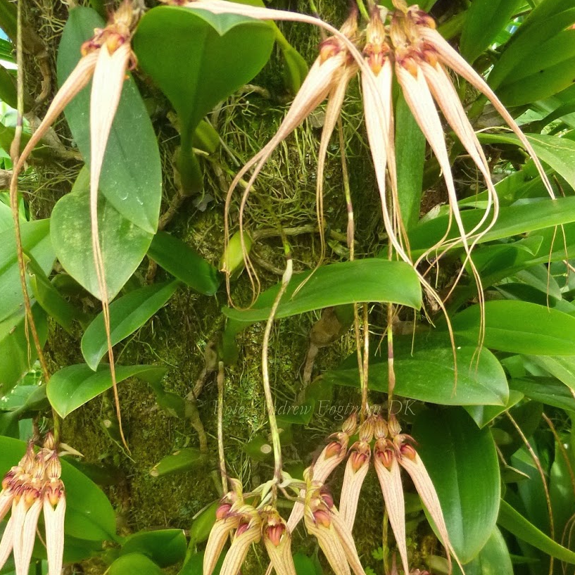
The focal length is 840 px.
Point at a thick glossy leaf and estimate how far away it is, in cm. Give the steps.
Position in the image: (124, 140)
Endpoints: (70, 12), (153, 233)
Span in the image = sqrt((153 - 70)^2 + (233 - 12)^2) = 236 px
True span: about 12.5 cm
Distance from the camera = focal length * true span / span in the image = 840 * 12.5 / 236 = 44.5 cm
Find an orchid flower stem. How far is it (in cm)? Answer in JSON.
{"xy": [13, 158], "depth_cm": 42.8}
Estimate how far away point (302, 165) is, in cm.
57.8
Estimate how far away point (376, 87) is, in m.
0.364
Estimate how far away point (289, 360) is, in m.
0.614
